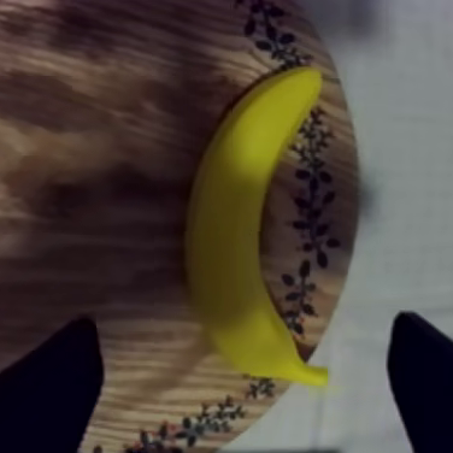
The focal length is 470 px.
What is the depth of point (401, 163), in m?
0.242
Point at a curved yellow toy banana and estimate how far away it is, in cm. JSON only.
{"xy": [246, 329], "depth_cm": 19.7}
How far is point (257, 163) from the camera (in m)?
0.184
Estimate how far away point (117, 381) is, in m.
0.216
